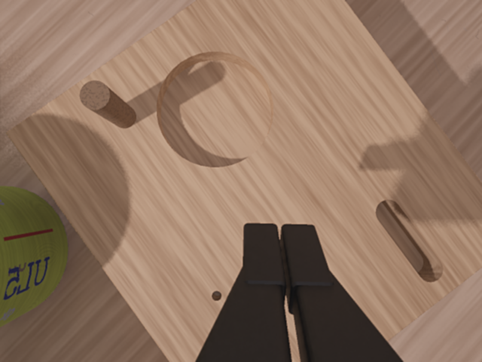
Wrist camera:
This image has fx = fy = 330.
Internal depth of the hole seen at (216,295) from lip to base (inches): 0.3 inches
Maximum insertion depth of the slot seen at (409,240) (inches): 0.6 inches
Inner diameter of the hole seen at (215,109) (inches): 2.1 inches
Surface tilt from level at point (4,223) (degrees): 90°
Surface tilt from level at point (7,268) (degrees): 90°
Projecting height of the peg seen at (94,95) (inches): 1.3 inches
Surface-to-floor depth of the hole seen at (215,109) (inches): 0.4 inches
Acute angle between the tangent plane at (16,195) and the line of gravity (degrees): 0°
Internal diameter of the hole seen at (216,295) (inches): 0.2 inches
